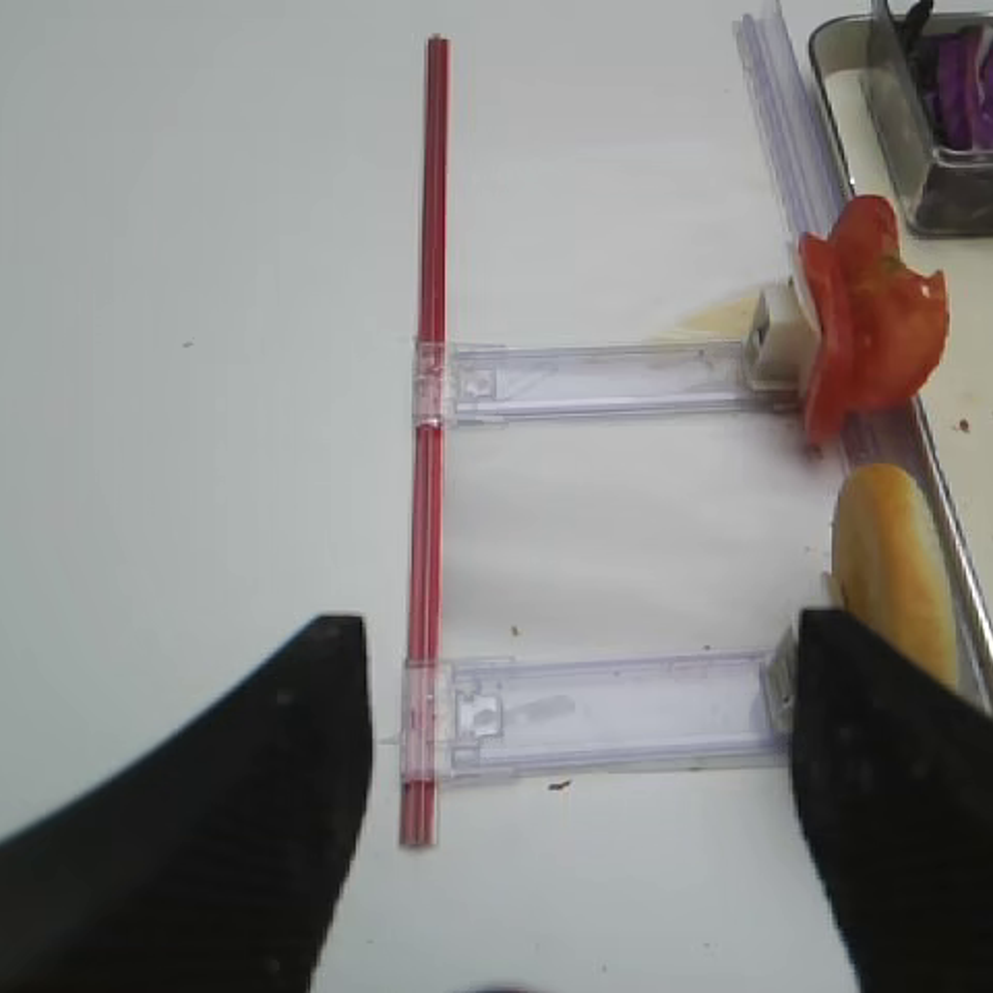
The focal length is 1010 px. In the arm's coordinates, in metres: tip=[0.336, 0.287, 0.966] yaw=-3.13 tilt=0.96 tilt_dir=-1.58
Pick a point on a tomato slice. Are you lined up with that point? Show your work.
Tomato slice: at (834, 363)
Going straight down, the gripper lands at: (562, 945)
Error right in the image ≈ 0.094 m
Error up in the image ≈ 0.173 m
Image right, in the arm's axes = (cos(yaw), sin(yaw)) = (cos(-3.13), sin(-3.13)) = (-1.000, -0.012)
Image up, in the arm's axes = (-sin(yaw), cos(yaw)) = (0.012, -1.000)
Move = error right × image right + error up × image up = 0.094 × (-1.000, -0.012) + 0.173 × (0.012, -1.000) = (-0.092, -0.174) m
New position = tip + move = (0.336, 0.287) + (-0.092, -0.174) = (0.244, 0.113) m
Distance to move = √((-0.092)² + (-0.174)²) = 0.197 m
Lined up (within 0.02 m)? 0.197 ≥ 0.02, so no
